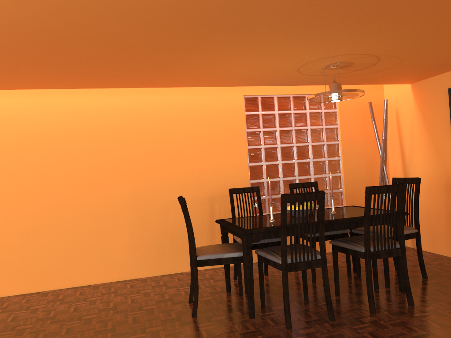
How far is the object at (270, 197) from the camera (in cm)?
281.1
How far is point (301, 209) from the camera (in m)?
2.92
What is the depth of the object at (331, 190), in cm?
303.1
